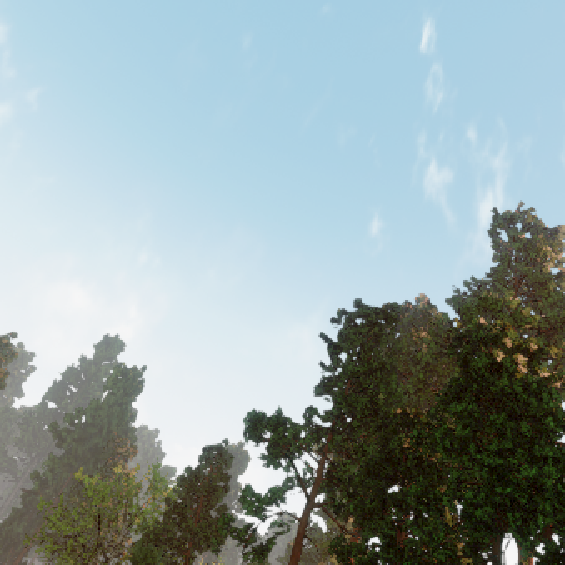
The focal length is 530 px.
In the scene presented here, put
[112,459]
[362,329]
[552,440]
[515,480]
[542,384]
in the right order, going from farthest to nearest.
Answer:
[112,459] > [362,329] > [542,384] > [552,440] > [515,480]

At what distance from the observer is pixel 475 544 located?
97.5 feet

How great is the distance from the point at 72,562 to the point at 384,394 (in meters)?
43.8

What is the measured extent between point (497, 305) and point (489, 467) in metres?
22.3

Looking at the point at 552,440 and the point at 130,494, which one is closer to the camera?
the point at 552,440

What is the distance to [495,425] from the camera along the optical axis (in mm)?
29978

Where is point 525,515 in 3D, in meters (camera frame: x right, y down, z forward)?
(13.18, 12.64, 27.53)

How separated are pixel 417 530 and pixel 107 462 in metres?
59.7

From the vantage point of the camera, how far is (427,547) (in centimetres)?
3438

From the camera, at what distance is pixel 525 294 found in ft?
203

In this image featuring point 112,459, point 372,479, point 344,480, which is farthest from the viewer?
point 112,459

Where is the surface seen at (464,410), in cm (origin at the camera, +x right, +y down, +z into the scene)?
(1144, 810, 3228)

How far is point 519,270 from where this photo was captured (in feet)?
197

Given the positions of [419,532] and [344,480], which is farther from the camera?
[344,480]

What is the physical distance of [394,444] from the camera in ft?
121

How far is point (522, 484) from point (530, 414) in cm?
546

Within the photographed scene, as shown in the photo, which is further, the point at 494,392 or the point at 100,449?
the point at 100,449

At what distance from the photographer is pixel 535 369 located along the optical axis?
36134mm

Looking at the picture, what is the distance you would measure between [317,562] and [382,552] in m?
50.2

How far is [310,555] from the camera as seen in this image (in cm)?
7230

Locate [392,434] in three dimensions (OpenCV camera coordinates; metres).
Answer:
(8.18, 11.18, 38.15)

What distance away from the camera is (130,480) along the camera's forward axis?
63.9m

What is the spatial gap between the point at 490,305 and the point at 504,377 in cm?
1603
